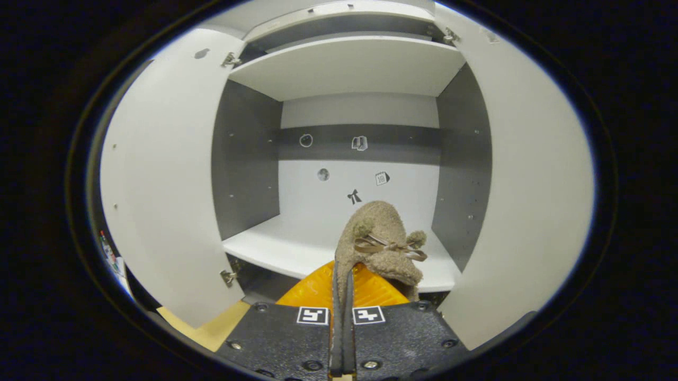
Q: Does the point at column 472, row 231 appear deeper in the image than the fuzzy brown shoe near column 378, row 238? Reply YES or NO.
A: YES
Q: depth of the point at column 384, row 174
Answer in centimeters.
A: 45.5 cm
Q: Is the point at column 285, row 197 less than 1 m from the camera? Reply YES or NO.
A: YES
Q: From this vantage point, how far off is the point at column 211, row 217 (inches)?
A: 10.8 in
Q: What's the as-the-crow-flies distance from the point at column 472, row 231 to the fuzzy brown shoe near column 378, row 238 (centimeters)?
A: 19.3 cm
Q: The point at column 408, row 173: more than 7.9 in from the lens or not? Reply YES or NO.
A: YES
